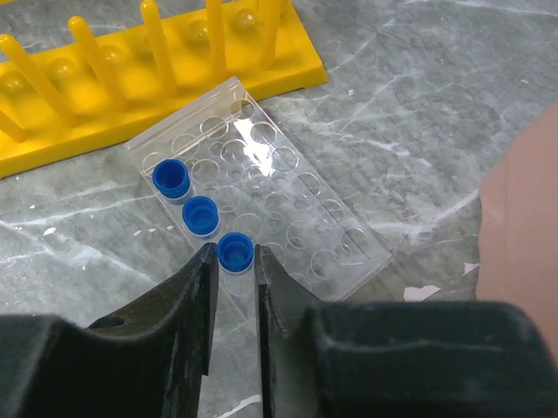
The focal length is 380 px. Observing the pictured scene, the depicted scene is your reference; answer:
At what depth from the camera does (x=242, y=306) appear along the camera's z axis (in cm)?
20.8

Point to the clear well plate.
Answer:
(259,186)

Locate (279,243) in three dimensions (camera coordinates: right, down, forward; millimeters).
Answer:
(0, 20, 218)

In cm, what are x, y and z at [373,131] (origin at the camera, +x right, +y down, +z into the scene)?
(6.1, -5.0, 25.1)

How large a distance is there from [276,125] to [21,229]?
0.168m

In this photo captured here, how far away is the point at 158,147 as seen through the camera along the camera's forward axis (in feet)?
0.729

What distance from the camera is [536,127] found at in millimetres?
182

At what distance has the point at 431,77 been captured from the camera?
0.268 metres

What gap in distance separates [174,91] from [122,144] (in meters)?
0.048

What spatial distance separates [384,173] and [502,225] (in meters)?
0.071

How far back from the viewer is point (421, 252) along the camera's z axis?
0.227m

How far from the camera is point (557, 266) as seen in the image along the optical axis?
14.6cm

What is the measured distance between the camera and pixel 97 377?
0.046 meters

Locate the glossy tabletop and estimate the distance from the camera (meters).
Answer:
[415,104], 0.260 meters

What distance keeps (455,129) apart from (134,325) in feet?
0.806

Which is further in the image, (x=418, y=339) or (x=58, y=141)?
(x=58, y=141)

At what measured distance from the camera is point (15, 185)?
22.0 centimetres

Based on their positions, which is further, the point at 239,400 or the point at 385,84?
the point at 385,84

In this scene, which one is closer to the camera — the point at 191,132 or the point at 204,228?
the point at 204,228
